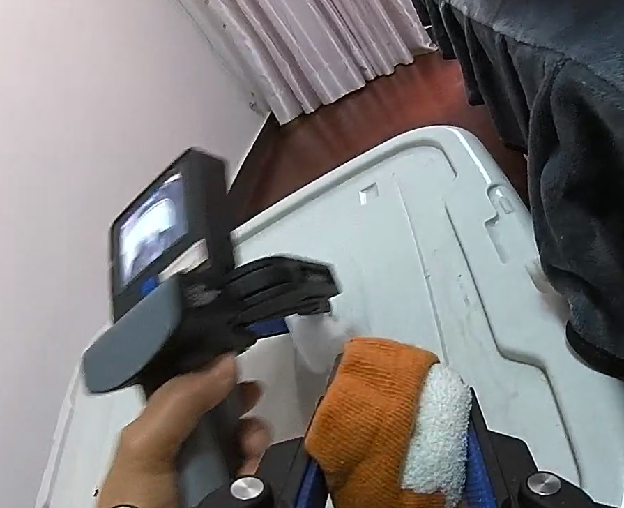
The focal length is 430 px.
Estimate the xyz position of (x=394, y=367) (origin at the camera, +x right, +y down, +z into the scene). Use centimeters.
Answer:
(1.8, 2.6, 9.3)

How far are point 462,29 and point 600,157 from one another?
359 mm

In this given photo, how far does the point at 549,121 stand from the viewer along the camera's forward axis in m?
0.154

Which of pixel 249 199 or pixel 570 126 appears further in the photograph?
pixel 249 199

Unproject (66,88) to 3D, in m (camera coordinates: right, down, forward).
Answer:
(-0.741, -0.491, 1.046)

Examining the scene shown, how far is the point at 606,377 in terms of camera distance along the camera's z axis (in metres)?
0.153

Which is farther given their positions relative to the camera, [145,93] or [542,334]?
[145,93]

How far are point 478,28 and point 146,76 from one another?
139.3cm

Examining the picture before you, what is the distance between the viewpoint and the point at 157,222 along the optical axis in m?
0.213

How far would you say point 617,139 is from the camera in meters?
0.121

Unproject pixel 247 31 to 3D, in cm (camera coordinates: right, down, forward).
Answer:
(-34.1, -102.9, 178.8)

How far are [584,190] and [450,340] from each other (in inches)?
4.80

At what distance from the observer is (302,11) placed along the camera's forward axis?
1682 mm

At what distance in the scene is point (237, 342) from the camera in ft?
0.595

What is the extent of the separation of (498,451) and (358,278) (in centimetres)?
25.0

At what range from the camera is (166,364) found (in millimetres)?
168

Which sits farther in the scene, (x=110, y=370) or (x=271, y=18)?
(x=271, y=18)

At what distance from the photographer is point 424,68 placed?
5.497ft

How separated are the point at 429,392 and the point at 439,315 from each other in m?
0.173

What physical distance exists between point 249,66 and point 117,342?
6.517 ft

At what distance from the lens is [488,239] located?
0.851 feet

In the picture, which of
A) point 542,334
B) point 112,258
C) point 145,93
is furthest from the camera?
point 145,93

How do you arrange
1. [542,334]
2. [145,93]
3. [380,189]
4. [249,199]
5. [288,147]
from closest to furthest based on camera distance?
[542,334]
[380,189]
[145,93]
[249,199]
[288,147]
